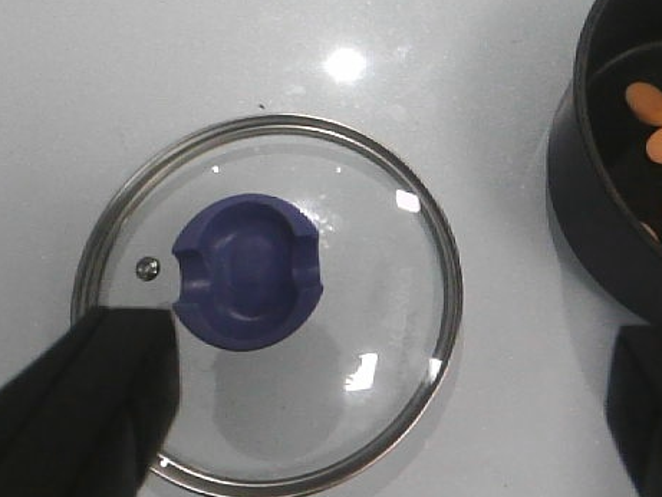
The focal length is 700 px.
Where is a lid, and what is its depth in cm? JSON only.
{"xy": [300, 254], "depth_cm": 27.3}
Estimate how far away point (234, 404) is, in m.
0.307
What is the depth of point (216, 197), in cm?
33.8
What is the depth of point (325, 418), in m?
0.304
